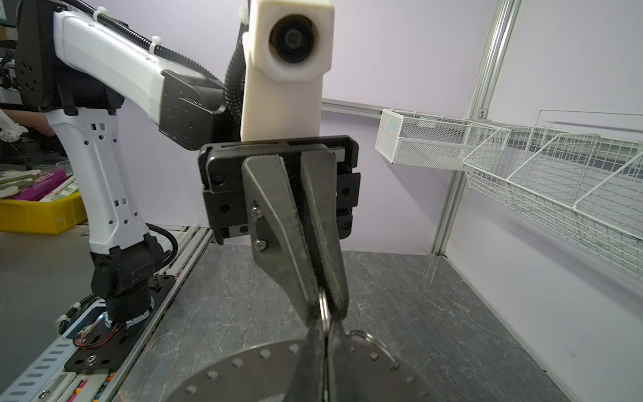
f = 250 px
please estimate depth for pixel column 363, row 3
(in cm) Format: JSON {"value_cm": 60.0}
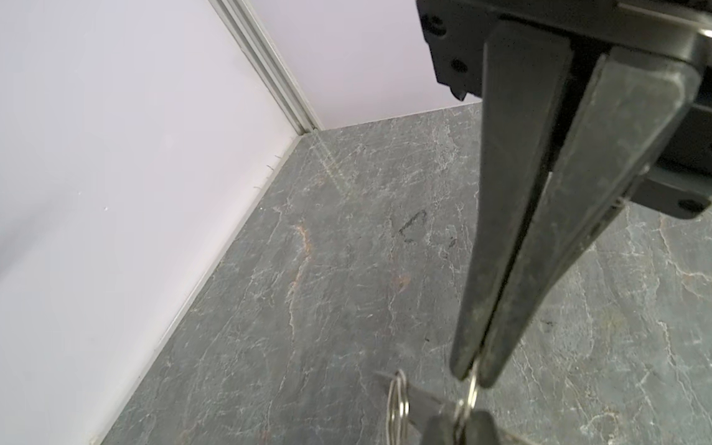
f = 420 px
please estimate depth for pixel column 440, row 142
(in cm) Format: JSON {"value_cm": 59.9}
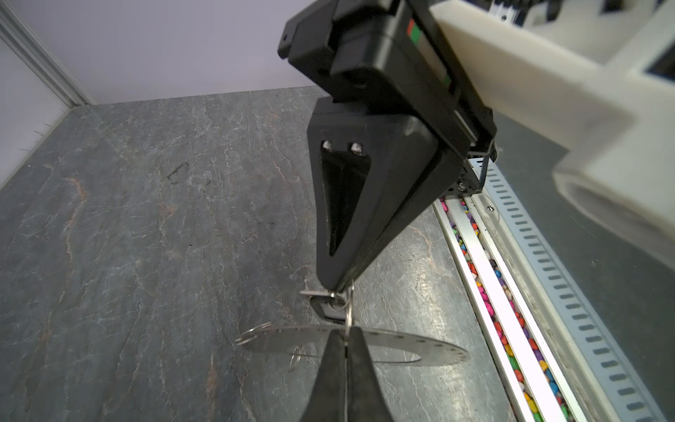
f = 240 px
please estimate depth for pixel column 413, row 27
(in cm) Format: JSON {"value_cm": 6.8}
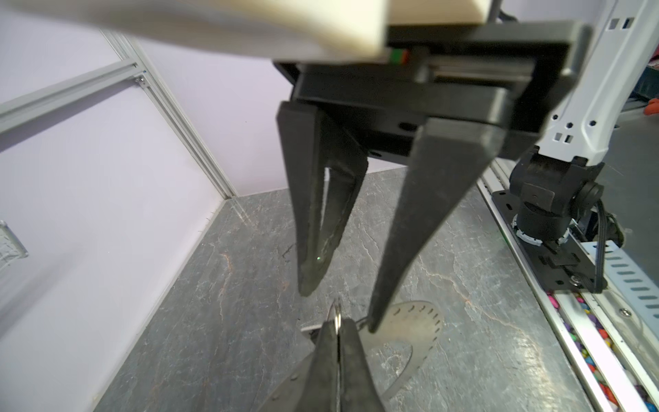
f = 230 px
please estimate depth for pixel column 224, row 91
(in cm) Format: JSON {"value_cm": 60.7}
